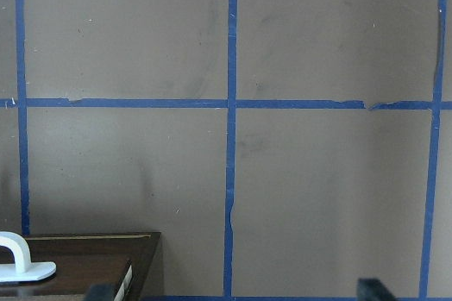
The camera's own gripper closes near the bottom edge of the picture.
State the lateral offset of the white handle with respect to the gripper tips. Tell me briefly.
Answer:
Just about 19.0 cm to the left.
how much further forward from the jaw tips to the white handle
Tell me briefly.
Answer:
18.7 cm from the fingertips.
